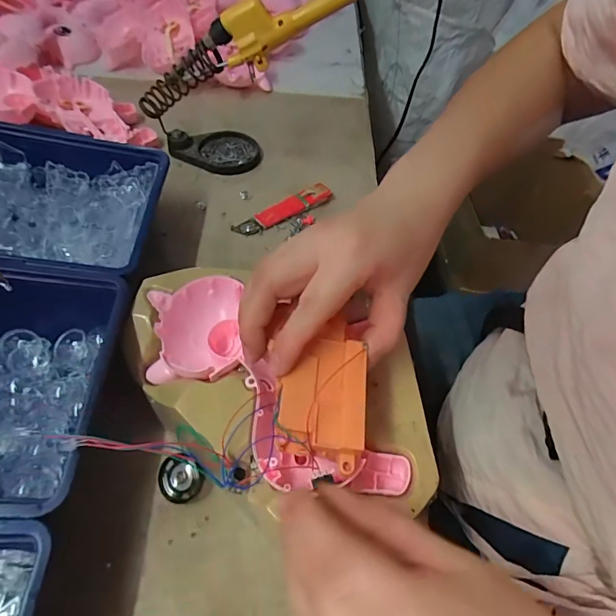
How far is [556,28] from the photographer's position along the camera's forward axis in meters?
0.313

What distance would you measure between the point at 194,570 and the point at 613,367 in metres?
0.236

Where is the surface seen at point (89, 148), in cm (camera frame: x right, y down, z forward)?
(-18.1, -13.2, 34.4)

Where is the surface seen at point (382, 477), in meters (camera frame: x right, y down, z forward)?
(0.043, 0.097, 0.237)

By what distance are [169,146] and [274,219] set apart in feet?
0.480

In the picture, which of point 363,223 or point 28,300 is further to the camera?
point 28,300

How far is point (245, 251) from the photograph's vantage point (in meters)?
0.365

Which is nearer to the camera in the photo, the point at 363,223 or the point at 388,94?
the point at 363,223

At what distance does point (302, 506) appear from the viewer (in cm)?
16.7

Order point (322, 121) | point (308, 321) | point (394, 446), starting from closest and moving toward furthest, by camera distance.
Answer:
point (308, 321) < point (394, 446) < point (322, 121)

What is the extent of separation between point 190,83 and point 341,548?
398 millimetres

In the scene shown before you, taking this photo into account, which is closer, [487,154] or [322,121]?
[487,154]

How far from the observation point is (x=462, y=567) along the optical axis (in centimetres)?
16.5

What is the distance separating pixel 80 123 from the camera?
416mm

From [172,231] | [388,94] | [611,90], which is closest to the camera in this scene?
[611,90]

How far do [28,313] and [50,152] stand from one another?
141 millimetres

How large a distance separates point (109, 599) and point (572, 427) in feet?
0.850

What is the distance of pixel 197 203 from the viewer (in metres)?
0.405

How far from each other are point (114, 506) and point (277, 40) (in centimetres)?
38.1

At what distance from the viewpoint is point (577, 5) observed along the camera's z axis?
0.259 m

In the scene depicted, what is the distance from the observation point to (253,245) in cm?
37.3

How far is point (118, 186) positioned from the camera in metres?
0.353

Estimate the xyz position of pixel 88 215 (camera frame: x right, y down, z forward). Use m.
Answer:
(-0.180, -0.076, 0.341)
